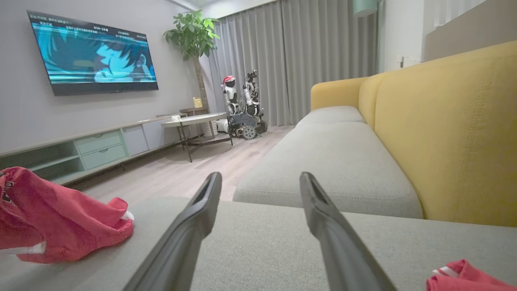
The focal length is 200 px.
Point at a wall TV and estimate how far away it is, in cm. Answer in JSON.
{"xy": [93, 52], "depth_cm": 197.7}
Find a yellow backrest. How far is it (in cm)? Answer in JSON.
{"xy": [444, 133], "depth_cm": 44.5}
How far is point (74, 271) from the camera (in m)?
0.342
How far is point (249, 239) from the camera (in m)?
0.361
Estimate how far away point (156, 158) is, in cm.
253.4
